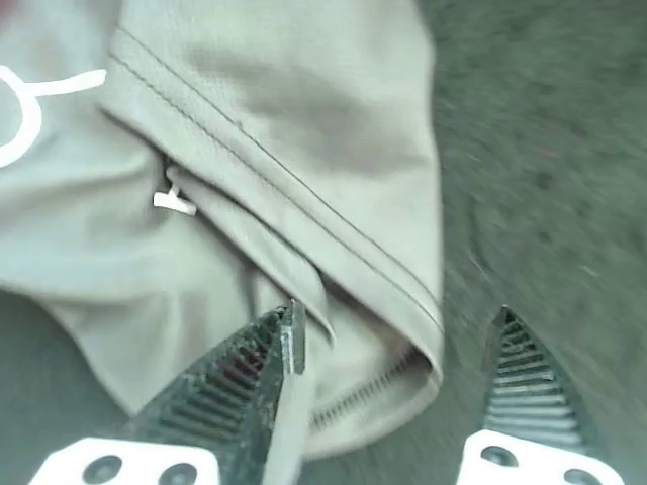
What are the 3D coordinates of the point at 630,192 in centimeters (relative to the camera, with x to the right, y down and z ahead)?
(11.3, -1.6, 16.7)

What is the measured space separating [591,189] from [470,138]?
0.156 ft

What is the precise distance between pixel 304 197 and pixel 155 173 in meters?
0.054

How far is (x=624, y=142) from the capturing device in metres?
0.165

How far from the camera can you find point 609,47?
0.161 metres

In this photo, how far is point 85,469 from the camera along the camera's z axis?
0.074 m

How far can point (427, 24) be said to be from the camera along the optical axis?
6.53 inches

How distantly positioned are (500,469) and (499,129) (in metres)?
0.126

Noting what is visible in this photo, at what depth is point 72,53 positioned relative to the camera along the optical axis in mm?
158

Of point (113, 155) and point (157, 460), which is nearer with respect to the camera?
point (157, 460)

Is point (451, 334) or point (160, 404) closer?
point (160, 404)

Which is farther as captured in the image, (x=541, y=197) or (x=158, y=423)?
(x=541, y=197)

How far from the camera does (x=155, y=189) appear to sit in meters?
0.162

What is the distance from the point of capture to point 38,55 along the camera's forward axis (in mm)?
159

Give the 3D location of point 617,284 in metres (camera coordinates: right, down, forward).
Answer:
(0.112, 0.018, 0.172)

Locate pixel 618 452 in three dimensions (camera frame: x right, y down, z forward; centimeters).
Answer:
(11.9, 8.5, 18.0)

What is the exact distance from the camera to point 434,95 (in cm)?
16.8

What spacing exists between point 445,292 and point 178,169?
4.29 inches

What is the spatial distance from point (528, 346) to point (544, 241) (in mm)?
78

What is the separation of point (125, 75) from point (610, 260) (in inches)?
7.26

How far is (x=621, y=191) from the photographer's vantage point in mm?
167
